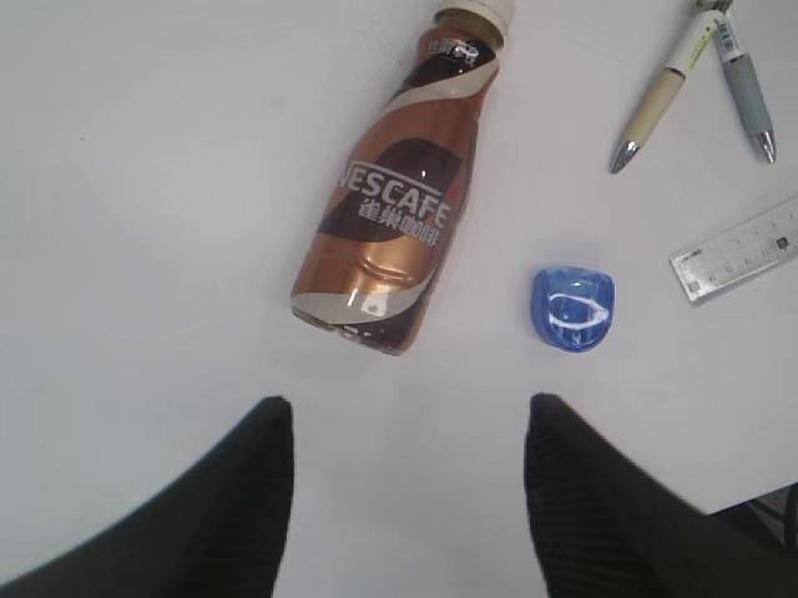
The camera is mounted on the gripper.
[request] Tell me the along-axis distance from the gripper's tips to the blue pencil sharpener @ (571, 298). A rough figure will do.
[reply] 17 centimeters
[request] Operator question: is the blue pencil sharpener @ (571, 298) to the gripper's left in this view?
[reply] no
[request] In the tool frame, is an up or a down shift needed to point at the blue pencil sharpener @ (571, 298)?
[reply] down
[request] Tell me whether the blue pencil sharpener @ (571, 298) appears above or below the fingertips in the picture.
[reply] above
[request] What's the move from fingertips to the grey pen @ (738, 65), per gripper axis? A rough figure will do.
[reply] right 16 centimeters, up 6 centimeters, forward 22 centimeters
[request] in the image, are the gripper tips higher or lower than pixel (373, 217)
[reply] lower
